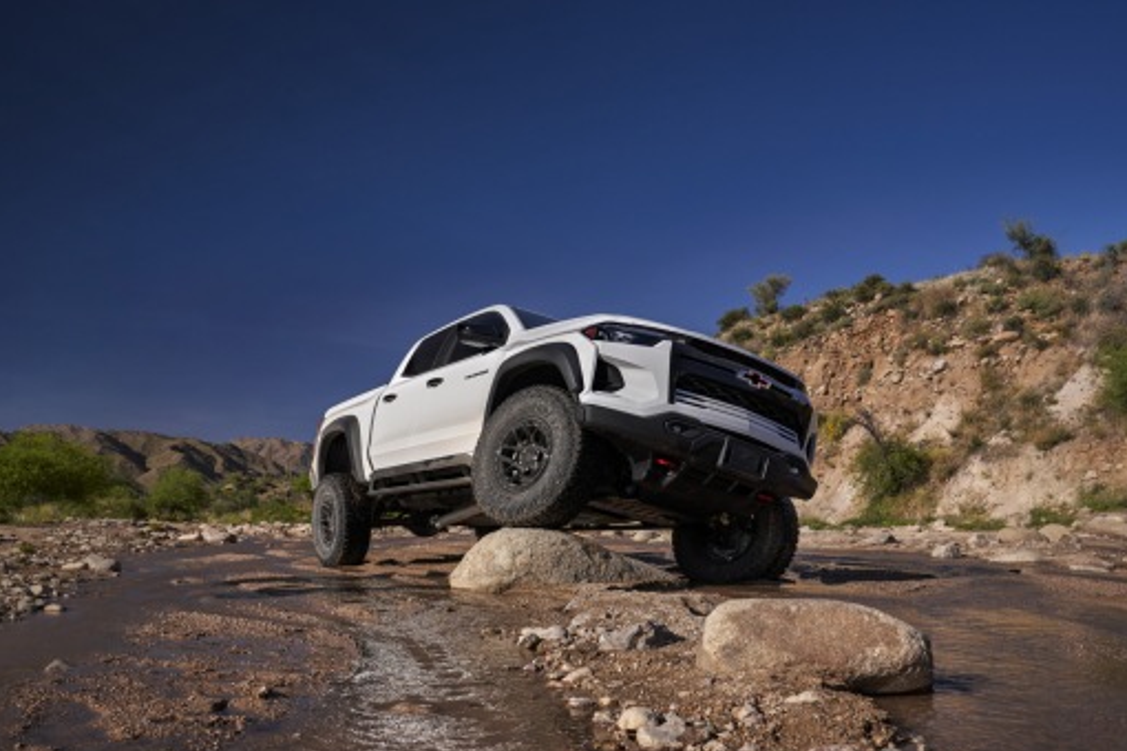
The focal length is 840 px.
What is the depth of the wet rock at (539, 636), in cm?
387.7
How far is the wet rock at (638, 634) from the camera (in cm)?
367.4
